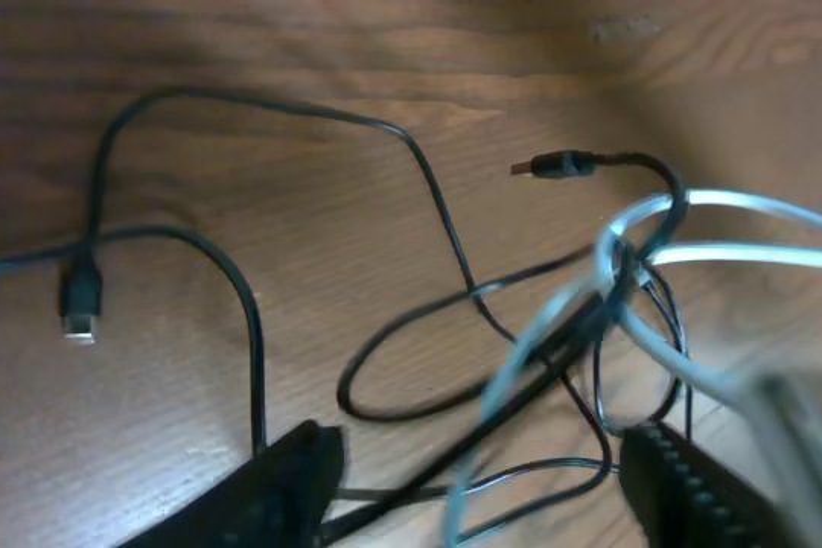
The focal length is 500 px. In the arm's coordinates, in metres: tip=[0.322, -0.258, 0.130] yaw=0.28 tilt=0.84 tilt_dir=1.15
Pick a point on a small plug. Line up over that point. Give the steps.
Small plug: pixel (79, 296)
Where the gripper would land: (287, 393)
Error right in the picture ≈ -0.071 m
Error up in the picture ≈ 0.035 m
Picture right, in the arm's axes = (cos(yaw), sin(yaw)) = (cos(0.28), sin(0.28)) = (0.961, 0.276)
Picture up, in the arm's axes = (-sin(yaw), cos(yaw)) = (-0.276, 0.961)
Move = error right * picture right + error up * picture up = -0.071 * (0.961, 0.276) + 0.035 * (-0.276, 0.961) = (-0.078, 0.014) m
Goal = tip + move = (0.322, -0.258) + (-0.078, 0.014) = (0.244, -0.244) m
Distance to move = sqrt((-0.078)^2 + 0.014^2) = 0.079 m
Lined up before the move (within 0.02 m)? 0.079 >= 0.02, so no
